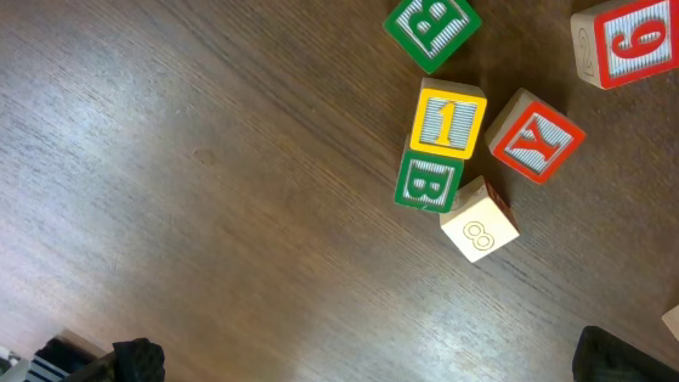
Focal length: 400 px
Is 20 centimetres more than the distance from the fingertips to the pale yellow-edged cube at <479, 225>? yep
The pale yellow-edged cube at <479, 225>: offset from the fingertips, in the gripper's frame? right: 6.5 centimetres / down: 2.2 centimetres / forward: 11.4 centimetres
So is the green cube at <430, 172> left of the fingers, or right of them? right
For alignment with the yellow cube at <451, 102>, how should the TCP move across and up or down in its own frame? right: 4.4 centimetres / up: 4.1 centimetres
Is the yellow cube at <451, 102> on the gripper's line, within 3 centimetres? nope
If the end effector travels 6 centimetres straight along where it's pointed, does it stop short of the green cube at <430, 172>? yep
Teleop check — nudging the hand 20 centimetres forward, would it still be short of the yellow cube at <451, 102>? nope
